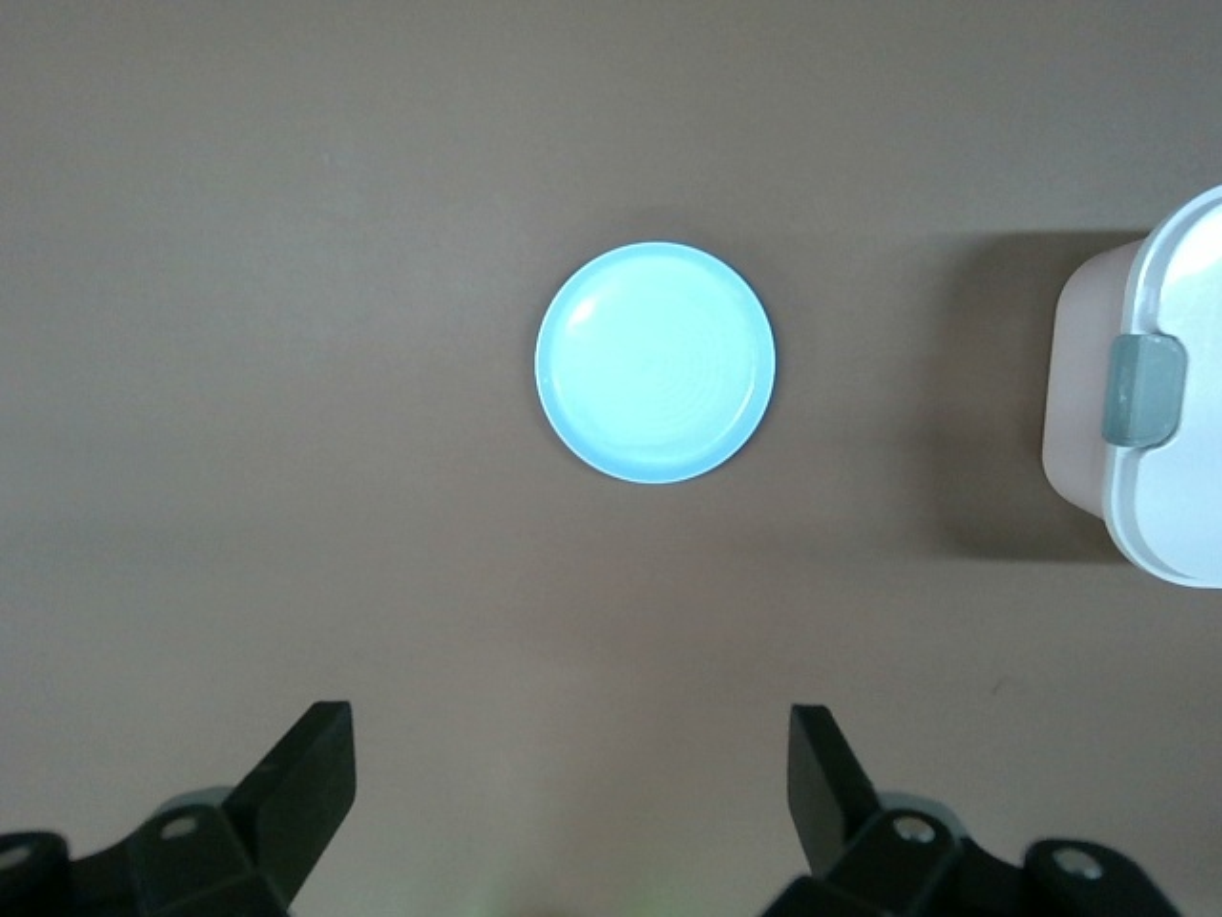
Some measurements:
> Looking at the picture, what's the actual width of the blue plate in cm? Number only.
18.7
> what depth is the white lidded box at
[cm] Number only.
42.3
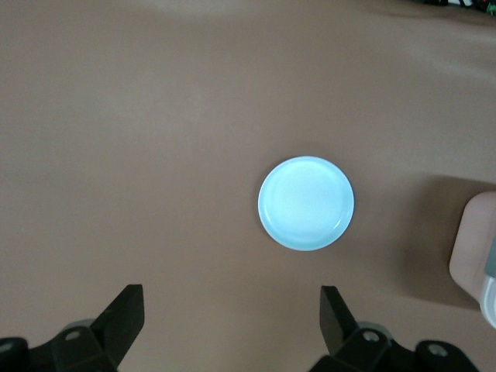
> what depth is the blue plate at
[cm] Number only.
60.0
